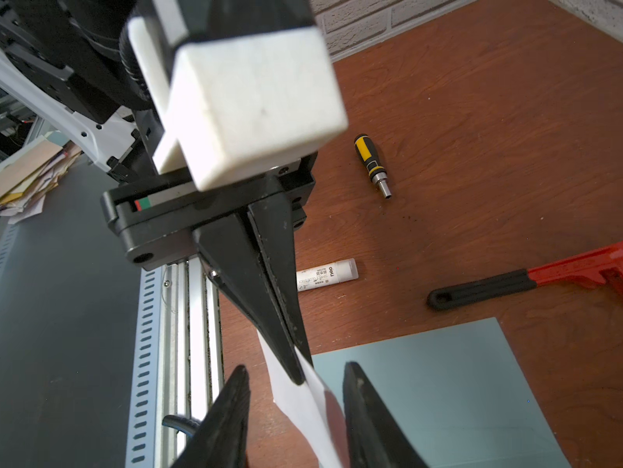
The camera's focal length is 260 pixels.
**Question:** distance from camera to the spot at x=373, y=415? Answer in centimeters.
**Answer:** 7.0 cm from the camera.

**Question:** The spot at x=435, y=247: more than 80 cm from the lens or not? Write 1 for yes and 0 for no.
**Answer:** 0

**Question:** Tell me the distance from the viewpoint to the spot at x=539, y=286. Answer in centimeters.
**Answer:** Estimated at 30.7 cm.

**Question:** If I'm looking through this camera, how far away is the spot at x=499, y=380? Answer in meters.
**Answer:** 0.282 m or so.

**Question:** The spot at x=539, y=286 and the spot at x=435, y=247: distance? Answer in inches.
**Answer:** Best guess: 4.3 in.

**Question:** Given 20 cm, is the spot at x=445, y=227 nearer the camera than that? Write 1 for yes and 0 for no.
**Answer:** 0

